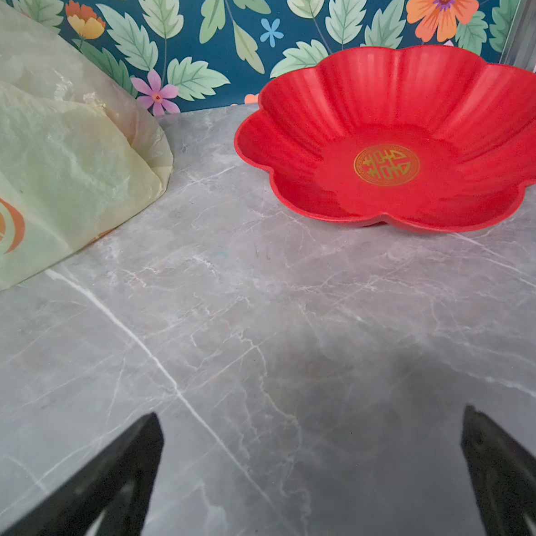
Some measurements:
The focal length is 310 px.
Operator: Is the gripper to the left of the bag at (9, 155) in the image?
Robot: no
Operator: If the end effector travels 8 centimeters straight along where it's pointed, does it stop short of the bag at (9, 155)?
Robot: yes
